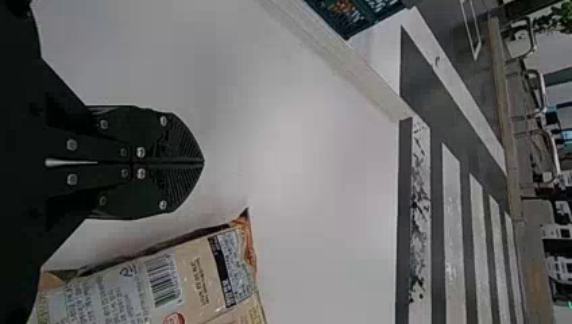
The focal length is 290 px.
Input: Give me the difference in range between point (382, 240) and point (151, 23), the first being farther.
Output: roughly 238 mm
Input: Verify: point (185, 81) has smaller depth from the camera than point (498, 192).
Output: yes
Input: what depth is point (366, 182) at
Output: roughly 526 mm
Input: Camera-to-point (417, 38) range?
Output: roughly 3127 mm
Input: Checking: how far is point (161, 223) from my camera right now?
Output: roughly 271 mm
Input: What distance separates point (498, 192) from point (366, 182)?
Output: roughly 5436 mm
